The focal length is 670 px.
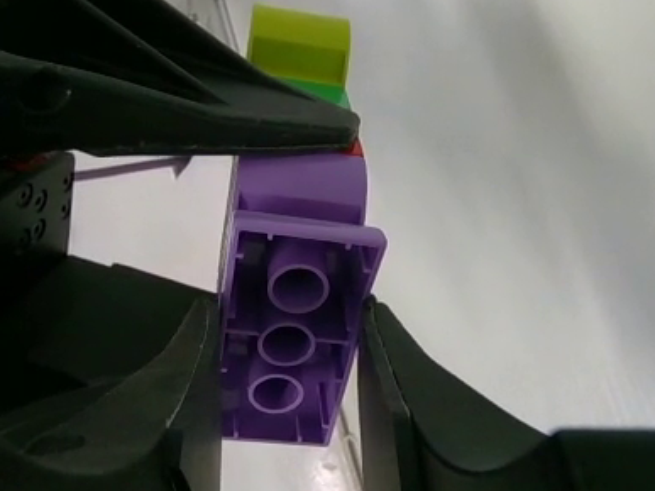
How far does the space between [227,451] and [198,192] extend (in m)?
0.457

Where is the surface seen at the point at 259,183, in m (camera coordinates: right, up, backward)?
(-0.016, 0.014, -0.154)

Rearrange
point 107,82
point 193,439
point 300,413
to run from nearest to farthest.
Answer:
point 193,439, point 107,82, point 300,413

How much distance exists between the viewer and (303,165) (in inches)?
6.32

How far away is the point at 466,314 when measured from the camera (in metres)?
0.304

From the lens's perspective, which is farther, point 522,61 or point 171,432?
point 522,61

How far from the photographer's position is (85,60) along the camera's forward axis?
15.6cm

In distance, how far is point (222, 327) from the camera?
5.67 inches

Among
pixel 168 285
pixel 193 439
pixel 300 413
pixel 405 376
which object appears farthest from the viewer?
pixel 168 285

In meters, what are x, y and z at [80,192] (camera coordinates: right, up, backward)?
(-0.296, 0.064, -0.785)

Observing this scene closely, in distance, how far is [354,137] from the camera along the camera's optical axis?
17.0 cm

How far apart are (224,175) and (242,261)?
1.136 ft

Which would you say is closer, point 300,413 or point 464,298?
point 300,413

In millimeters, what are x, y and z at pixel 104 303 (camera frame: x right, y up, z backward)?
(-67, -17, -197)

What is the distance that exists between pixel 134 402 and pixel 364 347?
1.82 inches

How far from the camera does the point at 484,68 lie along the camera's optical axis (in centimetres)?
28.1

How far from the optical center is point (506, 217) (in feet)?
0.919

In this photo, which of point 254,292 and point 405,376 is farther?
point 254,292

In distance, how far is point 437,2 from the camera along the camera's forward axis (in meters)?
0.299

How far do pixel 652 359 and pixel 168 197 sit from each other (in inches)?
16.57

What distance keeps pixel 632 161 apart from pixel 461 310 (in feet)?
0.340

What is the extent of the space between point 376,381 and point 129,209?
58.7cm

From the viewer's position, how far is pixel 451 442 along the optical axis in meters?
0.075
